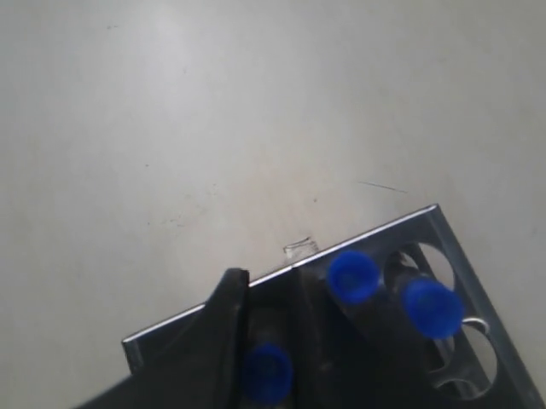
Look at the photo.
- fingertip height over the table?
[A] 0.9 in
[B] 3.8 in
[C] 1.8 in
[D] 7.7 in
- [B]
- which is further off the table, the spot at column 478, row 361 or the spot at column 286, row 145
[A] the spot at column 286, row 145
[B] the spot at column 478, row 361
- [B]
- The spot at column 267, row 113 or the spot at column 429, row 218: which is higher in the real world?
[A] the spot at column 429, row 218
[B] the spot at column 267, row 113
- [A]
